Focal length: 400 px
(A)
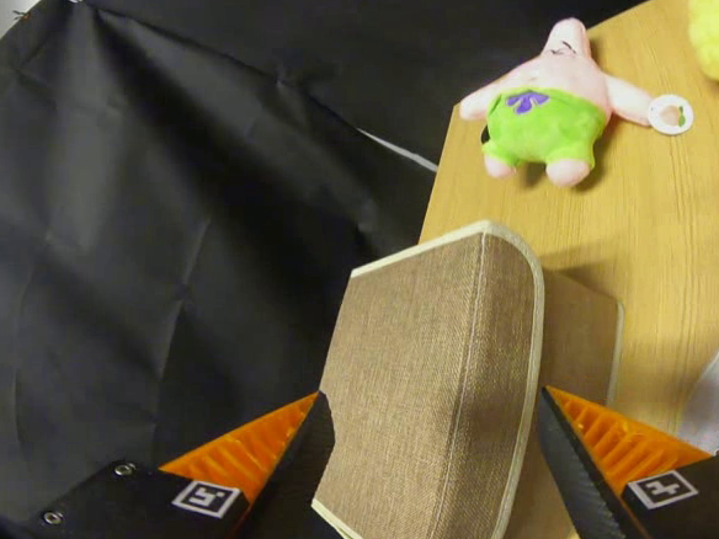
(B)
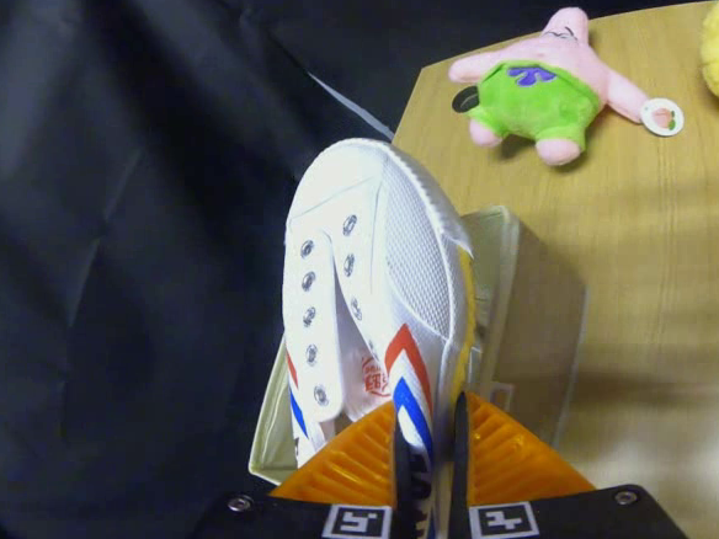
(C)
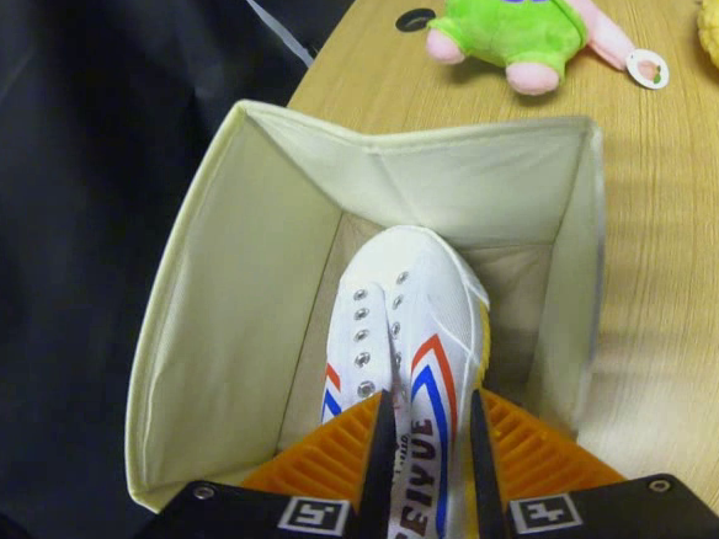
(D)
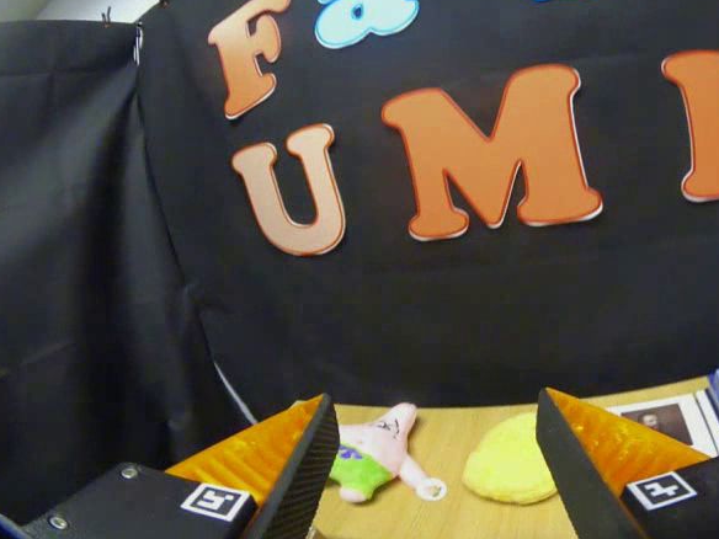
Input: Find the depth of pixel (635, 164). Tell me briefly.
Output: Maybe 20.1 inches.
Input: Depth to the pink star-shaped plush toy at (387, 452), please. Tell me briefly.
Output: Close to 22.8 inches.
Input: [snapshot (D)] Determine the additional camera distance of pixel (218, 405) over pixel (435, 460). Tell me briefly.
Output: That's about 18.6 inches.
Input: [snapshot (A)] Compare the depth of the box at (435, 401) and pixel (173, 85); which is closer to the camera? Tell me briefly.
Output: That would be the box at (435, 401).
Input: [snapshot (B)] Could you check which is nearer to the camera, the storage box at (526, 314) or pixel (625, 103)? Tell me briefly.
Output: It's the storage box at (526, 314).
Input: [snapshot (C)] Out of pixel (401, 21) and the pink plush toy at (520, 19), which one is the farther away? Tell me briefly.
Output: Pixel (401, 21) lies farther out.
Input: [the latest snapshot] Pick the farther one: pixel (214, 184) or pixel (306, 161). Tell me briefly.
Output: The farther one is pixel (214, 184).
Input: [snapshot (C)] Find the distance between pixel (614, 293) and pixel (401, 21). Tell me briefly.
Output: Straight line: 18.3 inches.
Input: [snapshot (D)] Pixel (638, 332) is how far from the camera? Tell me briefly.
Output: About 23.6 inches from the camera.
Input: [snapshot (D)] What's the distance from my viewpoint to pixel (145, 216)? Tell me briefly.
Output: About 40.4 inches from the camera.
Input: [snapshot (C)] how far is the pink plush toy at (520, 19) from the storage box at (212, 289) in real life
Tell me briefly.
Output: approx 12.8 inches
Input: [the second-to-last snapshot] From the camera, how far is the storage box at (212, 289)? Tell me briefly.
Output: Around 9.7 inches.
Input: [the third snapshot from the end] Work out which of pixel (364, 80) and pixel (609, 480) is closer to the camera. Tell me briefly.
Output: It's pixel (609, 480).
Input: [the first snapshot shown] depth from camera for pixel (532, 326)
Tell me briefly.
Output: Roughly 9.0 inches from the viewpoint.
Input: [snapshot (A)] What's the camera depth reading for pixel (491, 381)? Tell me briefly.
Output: That's 8.1 inches.
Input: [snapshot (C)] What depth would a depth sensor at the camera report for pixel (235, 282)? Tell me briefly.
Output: It's 10.4 inches away.
